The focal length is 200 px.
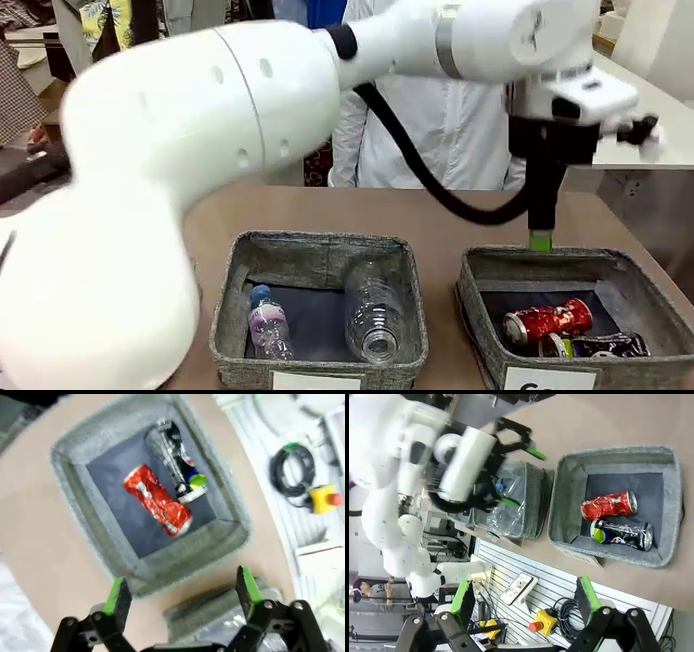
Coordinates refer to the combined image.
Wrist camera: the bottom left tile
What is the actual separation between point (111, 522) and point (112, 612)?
254 mm

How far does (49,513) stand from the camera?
341mm

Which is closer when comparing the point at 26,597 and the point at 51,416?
the point at 51,416

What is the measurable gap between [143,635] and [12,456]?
50.9 centimetres

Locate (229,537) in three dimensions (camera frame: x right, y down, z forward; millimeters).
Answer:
(93, 19, 310)

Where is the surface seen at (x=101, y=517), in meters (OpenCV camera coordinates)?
(-0.127, -0.015, 0.332)

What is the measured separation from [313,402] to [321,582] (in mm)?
573

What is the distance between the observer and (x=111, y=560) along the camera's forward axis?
0.30 m

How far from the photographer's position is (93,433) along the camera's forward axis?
291 millimetres

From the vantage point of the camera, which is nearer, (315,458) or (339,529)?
(315,458)

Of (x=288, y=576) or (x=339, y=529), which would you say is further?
(x=339, y=529)

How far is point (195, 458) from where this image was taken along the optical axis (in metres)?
0.32

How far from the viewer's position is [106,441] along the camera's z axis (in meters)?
0.31

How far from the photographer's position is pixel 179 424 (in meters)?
0.30

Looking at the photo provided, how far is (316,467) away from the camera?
0.46 m

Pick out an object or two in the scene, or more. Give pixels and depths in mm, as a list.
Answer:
- red can (157, 500): 299 mm

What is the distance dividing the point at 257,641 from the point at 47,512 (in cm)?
40.5

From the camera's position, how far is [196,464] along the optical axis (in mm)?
320
